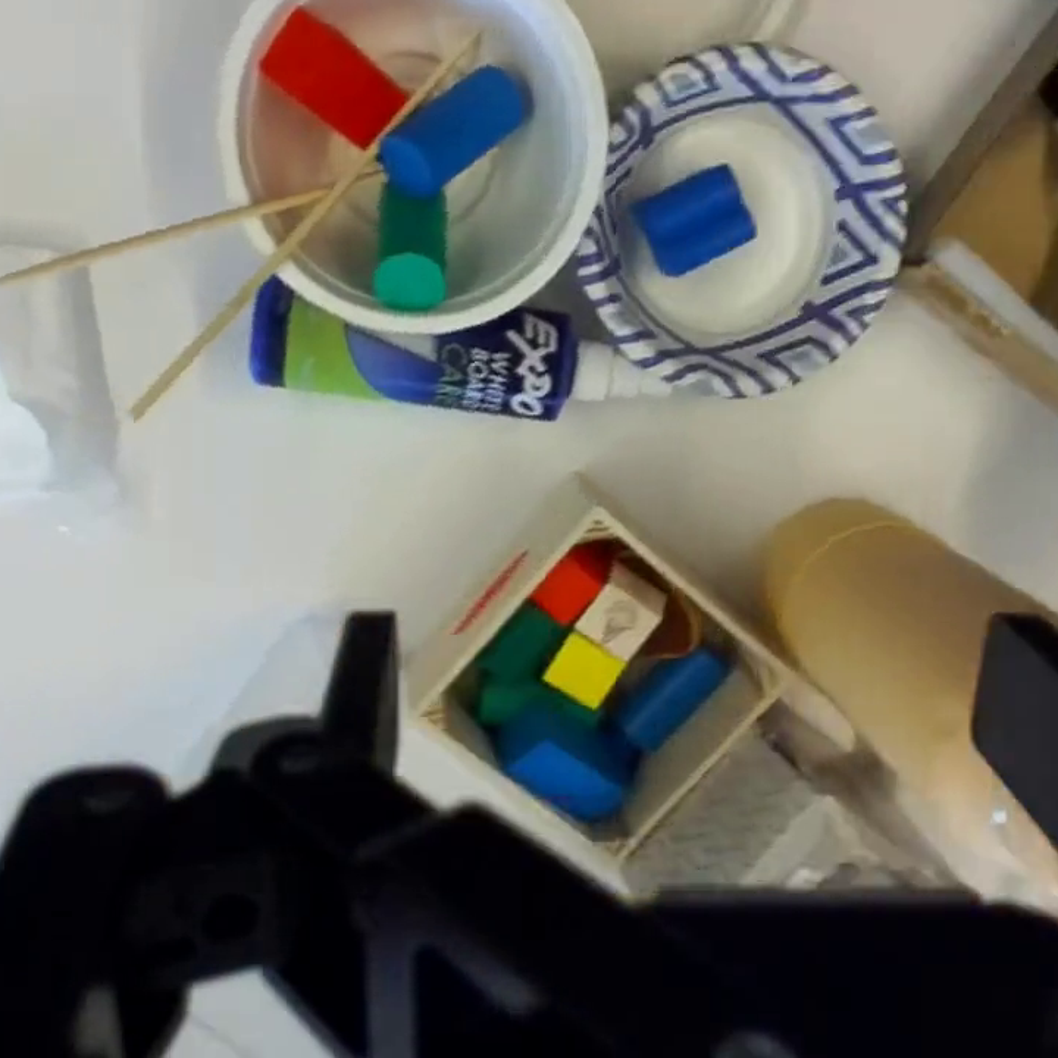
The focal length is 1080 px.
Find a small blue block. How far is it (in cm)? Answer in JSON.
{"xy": [694, 219], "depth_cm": 48.8}
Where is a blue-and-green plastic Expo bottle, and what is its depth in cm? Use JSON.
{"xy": [418, 353], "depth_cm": 47.5}
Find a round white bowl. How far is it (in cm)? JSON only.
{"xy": [557, 190], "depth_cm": 46.5}
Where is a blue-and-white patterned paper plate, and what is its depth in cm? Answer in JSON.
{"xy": [863, 243], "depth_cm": 50.4}
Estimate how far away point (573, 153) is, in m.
0.46
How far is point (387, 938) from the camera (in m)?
0.09
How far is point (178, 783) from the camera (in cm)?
56.7
